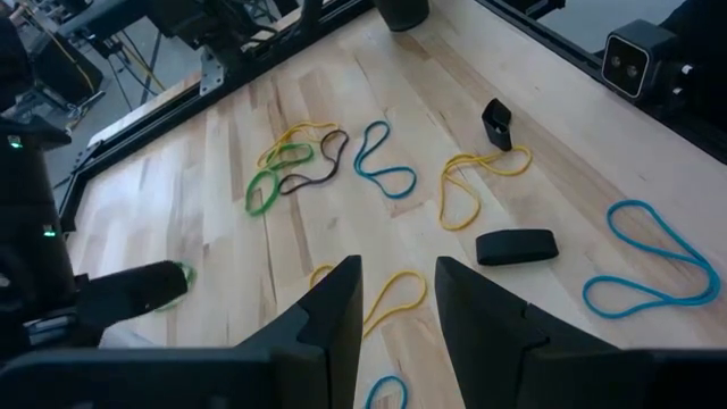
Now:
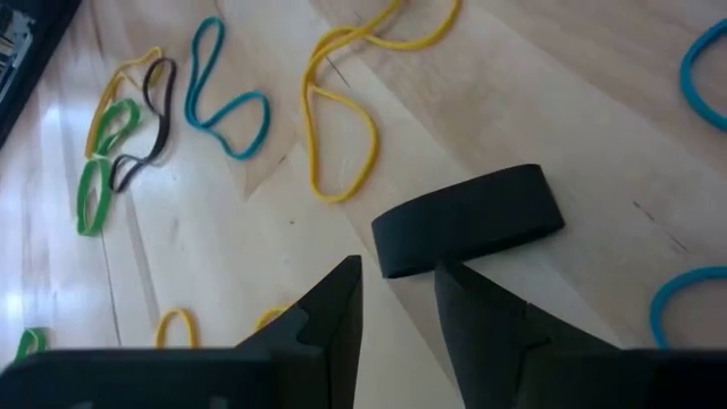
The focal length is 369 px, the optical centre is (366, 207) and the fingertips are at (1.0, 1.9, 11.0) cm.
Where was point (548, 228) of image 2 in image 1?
[552, 252]
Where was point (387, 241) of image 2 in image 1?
[480, 247]
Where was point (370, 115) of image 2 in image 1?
[477, 196]
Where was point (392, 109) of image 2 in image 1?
[488, 196]
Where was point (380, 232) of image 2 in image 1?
[478, 243]
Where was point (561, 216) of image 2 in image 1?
[557, 250]
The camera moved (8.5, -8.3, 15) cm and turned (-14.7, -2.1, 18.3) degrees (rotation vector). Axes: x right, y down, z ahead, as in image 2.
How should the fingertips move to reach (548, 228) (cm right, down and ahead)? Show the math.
Same point in image 1: (552, 252)
Lens distortion: small
With the camera's turn undone = (552, 252) rotated by (14.7, 2.1, -18.3) degrees = (563, 92)
Shift in y = 92 - 228 = -136 px
Pixels from centre = 92 - 207 = -115 px
Depth = (focal length · move down - pixels from centre · move ahead) / shift = (369 · (-8.3) - (-115) · 15) / (-136) = (-3062.7 - (-1725)) / (-136) = -1337.7 / (-136) = 9.8 cm
Right of the camera = (x - centre x) · depth / focal length = (548 - 366) · 9.8 / 369 = 4.8 cm
Down from the camera = (y - centre y) · depth / focal length = (228 - 207) · 9.8 / 369 = 0.6 cm
Offset = (right, down, depth) - fingertips = (4.8, 0.6, 9.8) - (1.0, 1.9, 11.0) = (3.8, -1.3, -1.2) cm
Would the fingertips close on that exact spot? maybe
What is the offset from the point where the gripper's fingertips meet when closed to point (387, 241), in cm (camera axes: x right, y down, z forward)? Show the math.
Same point in image 1: (480, 247)
Lens distortion: small
With the camera's turn undone = (480, 247) rotated by (14.7, 2.1, -18.3) degrees = (489, 112)
Shift in y = 112 - 241 = -129 px
Pixels from centre = 112 - 207 = -95 px
Depth = (focal length · move down - pixels from centre · move ahead) / shift = (369 · (-8.3) - (-95) · 15) / (-129) = (-3062.7 - (-1425)) / (-129) = -1637.7 / (-129) = 12.7 cm
Right of the camera = (x - centre x) · depth / focal length = (387 - 366) · 12.7 / 369 = 0.7 cm
Down from the camera = (y - centre y) · depth / focal length = (241 - 207) · 12.7 / 369 = 1.2 cm
Offset = (right, down, depth) - fingertips = (0.7, 1.2, 12.7) - (1.0, 1.9, 11.0) = (-0.3, -0.7, 1.7) cm
Would the fingertips close on that exact spot? no
